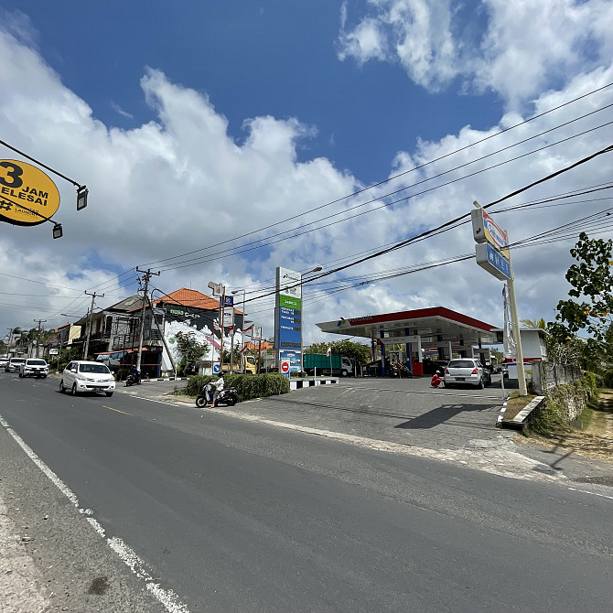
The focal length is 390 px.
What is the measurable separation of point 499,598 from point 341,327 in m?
34.2

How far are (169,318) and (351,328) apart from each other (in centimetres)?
1840

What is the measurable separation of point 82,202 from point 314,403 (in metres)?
10.8

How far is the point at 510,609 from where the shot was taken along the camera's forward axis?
273 centimetres

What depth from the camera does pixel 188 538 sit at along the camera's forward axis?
3834mm

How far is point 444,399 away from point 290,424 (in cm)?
654

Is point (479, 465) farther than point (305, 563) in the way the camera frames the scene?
Yes

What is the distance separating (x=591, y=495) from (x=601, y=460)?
2823mm

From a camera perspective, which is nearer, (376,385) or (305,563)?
(305,563)

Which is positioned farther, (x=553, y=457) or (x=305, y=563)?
(x=553, y=457)

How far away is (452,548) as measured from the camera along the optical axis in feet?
12.0

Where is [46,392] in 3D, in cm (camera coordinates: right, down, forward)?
(-1331, 442, 2008)

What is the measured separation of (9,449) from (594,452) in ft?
39.1

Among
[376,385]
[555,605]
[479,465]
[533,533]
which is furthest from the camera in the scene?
[376,385]

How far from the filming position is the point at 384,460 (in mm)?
7152

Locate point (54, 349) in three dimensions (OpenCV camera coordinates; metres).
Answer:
(-41.02, 7.07, 63.88)

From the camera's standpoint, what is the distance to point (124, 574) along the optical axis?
322 cm

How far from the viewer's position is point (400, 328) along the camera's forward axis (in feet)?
123

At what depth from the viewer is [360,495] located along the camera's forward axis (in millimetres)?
5148

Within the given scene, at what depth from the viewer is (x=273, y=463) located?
22.0ft

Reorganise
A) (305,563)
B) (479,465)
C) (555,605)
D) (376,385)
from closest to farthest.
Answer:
1. (555,605)
2. (305,563)
3. (479,465)
4. (376,385)

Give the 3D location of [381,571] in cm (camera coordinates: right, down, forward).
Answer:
(62, 218, 323)

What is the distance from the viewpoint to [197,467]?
20.8 feet
